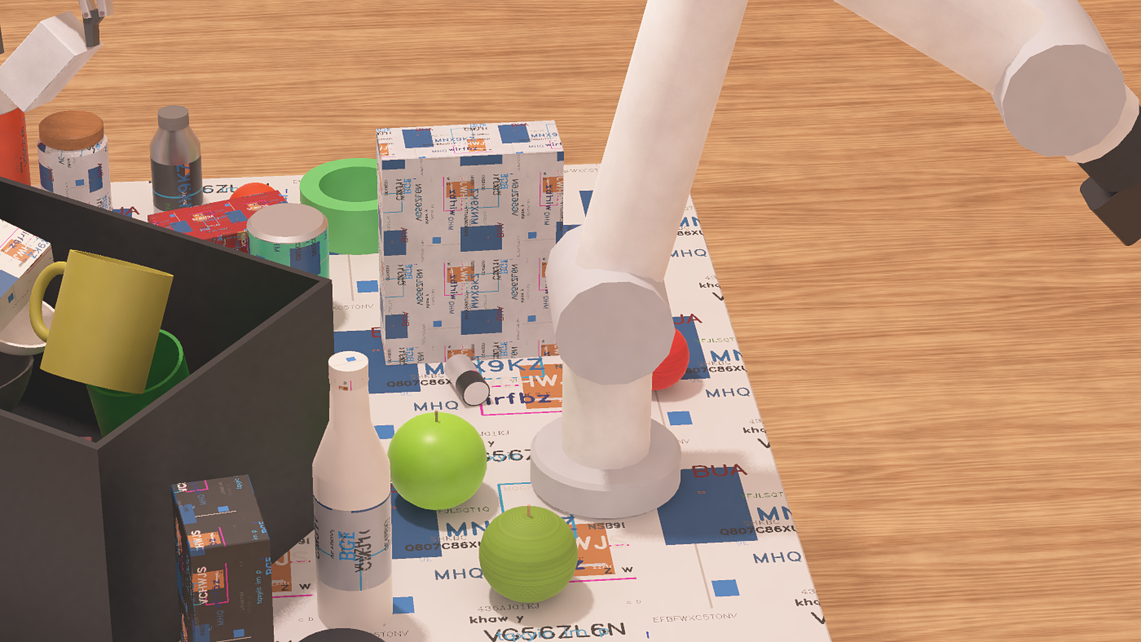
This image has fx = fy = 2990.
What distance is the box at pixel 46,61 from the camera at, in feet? 8.7 feet
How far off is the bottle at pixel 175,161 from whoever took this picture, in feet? 9.5 feet
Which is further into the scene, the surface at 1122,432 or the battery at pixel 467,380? The surface at 1122,432
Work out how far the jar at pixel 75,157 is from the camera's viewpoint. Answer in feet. 9.5 feet
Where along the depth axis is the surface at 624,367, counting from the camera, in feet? 8.0 feet
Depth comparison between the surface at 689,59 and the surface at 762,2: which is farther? The surface at 762,2
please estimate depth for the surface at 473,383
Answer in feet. 8.7 feet
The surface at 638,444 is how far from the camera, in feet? 8.2 feet
